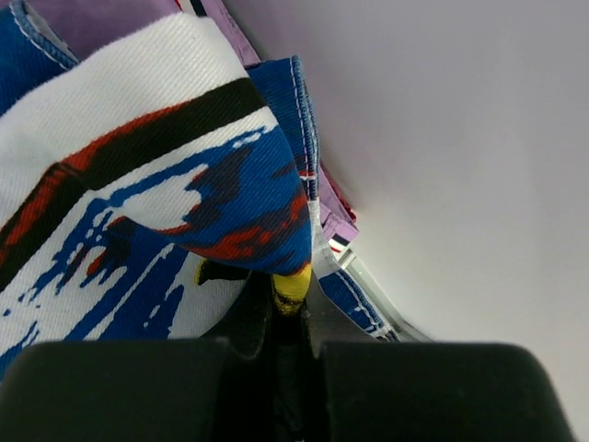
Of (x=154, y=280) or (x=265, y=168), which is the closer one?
(x=265, y=168)

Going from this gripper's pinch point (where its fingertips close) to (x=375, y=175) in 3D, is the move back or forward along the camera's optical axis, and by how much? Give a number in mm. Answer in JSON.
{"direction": "forward", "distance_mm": 52}

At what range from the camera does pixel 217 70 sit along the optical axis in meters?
0.075

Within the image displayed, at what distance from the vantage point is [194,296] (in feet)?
0.376

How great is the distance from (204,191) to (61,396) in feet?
0.182

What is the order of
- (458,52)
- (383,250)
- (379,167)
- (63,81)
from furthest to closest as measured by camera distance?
1. (383,250)
2. (379,167)
3. (458,52)
4. (63,81)

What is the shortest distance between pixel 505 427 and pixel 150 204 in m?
0.077

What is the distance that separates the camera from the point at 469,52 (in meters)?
0.097

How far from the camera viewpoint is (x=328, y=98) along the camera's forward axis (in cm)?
16.9

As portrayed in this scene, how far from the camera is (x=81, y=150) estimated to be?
77mm

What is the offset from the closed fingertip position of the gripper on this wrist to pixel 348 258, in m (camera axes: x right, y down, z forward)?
(0.064, 0.020, 0.254)

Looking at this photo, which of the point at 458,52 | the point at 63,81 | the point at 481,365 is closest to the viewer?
the point at 481,365

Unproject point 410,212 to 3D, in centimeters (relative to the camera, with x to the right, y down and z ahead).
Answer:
(6.8, -0.6, 20.6)

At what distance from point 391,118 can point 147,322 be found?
4.67 inches

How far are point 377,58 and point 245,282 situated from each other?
0.089 metres

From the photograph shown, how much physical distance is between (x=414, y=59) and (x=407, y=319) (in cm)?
43.1

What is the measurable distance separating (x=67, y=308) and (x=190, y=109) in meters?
0.076

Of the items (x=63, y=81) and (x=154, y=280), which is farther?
(x=154, y=280)

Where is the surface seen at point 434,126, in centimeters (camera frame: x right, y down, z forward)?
(5.2, -3.5, 13.2)

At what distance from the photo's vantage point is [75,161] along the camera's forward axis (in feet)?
0.259

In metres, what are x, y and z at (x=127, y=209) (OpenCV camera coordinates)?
(-0.039, -0.003, 0.084)

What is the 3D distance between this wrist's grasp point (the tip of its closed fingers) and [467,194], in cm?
8.3

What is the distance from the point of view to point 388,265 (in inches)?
13.21

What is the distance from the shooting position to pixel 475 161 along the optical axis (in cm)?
13.2

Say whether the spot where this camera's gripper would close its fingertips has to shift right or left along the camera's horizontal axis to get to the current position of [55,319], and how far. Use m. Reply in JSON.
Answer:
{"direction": "left", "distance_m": 0.069}

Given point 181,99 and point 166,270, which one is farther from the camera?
point 166,270

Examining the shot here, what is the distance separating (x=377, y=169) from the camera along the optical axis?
0.634 feet
